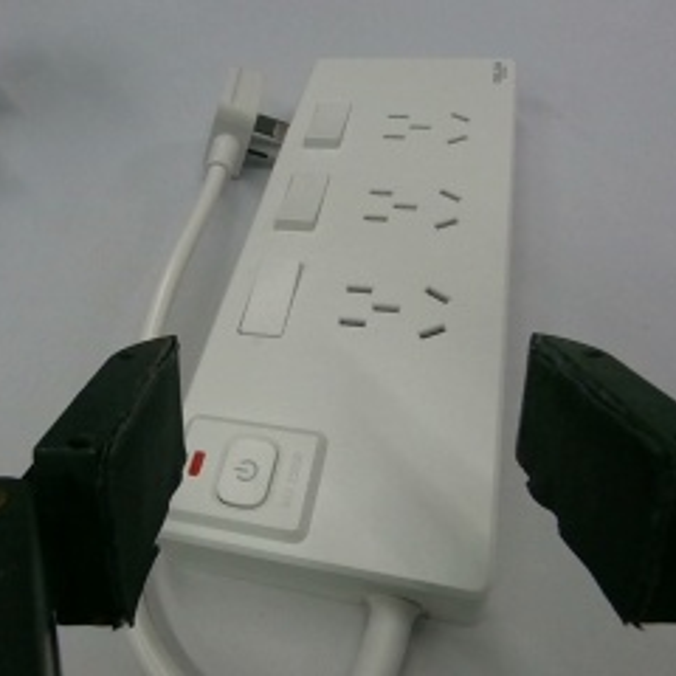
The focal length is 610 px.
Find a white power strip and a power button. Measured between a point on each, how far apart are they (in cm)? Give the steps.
White power strip: at (336, 499), depth ≈ 15.0 cm
Power button: at (246, 474), depth ≈ 15.3 cm
Gap in the image plane ≈ 2.3 cm
Depth gap = 15.3 - 15.0 = 0.3 cm
Straight-line distance = sqrt(gap in the image plane^2 + depth gap^2) = sqrt(2.3^2 + 0.3^2) = 2.3 cm
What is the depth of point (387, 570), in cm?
13.9
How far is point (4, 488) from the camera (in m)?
0.069
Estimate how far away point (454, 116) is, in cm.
23.2
